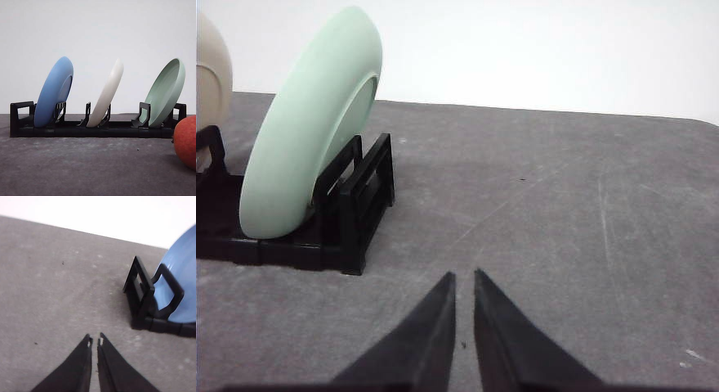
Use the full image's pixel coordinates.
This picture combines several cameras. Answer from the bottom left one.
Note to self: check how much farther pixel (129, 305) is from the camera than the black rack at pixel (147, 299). ~8.2cm
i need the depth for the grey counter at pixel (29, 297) ~32.4cm
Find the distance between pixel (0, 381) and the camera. ~20.1cm
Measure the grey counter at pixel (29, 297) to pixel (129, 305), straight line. ~18.3cm
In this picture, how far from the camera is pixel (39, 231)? ~60.6cm
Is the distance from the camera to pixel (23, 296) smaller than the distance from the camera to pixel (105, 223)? Yes
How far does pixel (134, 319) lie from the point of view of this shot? ~31.8cm
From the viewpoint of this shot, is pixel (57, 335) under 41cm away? Yes
